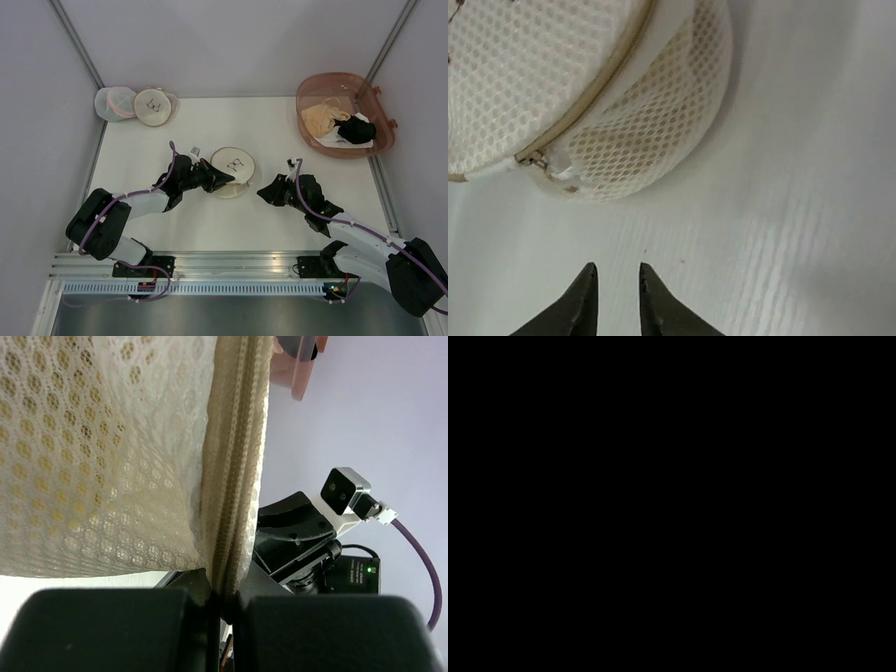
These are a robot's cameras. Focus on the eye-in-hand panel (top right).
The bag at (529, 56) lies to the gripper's left.
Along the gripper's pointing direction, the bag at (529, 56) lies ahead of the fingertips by 6.6 centimeters.
